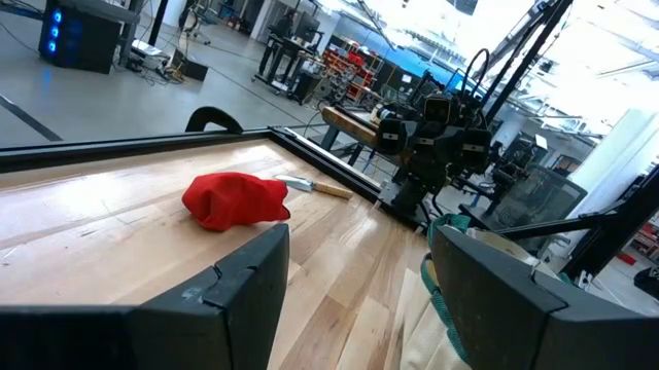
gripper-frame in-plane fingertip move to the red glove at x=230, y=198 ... 128 mm left, then 88 mm down
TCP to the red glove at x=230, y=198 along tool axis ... 259 mm
